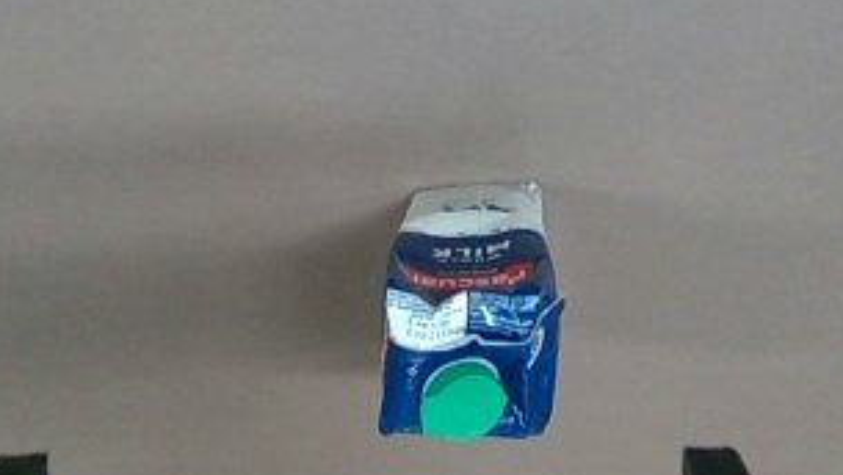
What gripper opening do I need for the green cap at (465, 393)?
3.3 cm
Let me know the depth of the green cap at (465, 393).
41.7 cm
